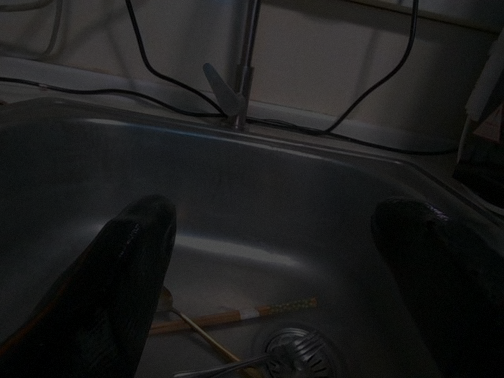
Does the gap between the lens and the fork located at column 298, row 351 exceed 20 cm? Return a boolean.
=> True
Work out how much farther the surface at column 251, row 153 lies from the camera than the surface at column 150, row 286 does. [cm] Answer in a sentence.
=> It's 37.3 cm deeper.
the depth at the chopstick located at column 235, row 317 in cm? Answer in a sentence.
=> I'd say 39.3 cm.
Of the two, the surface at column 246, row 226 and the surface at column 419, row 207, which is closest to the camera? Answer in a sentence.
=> The nearer one is the surface at column 419, row 207.
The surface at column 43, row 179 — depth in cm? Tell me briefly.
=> About 38.9 cm from the camera.
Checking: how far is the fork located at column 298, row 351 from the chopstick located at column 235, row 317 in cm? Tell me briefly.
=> Close to 8.3 cm.
